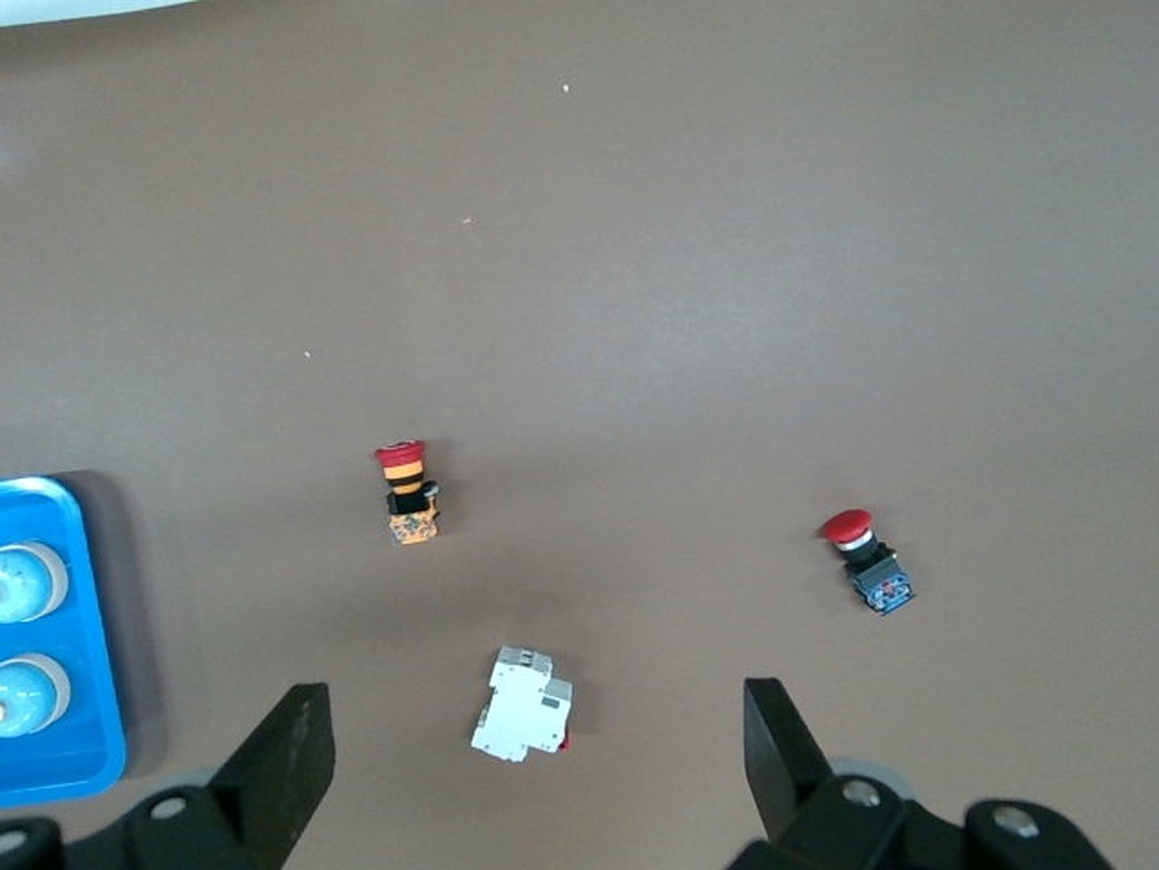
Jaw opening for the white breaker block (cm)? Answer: about 6.3 cm
